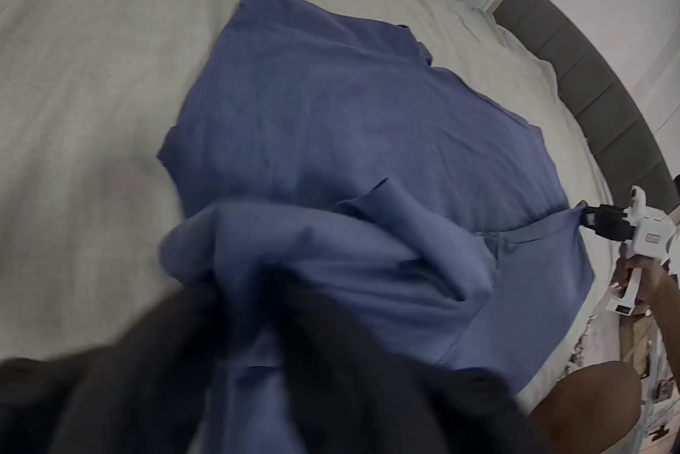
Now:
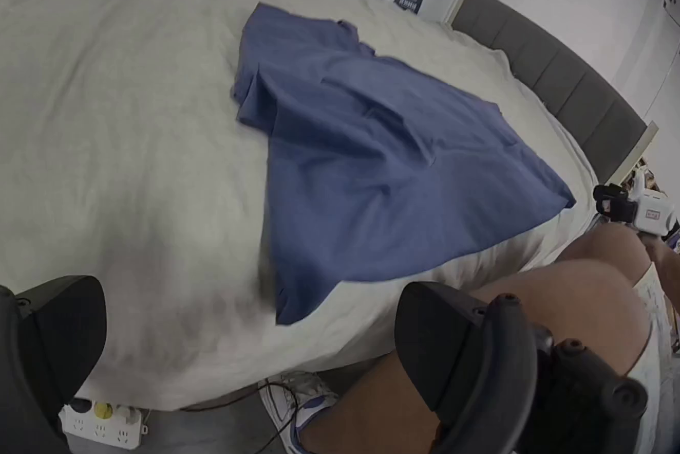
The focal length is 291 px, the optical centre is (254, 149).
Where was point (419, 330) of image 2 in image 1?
on the gripper
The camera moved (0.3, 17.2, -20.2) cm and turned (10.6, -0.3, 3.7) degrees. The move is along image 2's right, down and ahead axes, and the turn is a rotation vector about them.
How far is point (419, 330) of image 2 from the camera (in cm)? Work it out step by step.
Same point in image 1: it moves with the camera, so can't triangulate
Estimated depth ≈ 6.8 cm
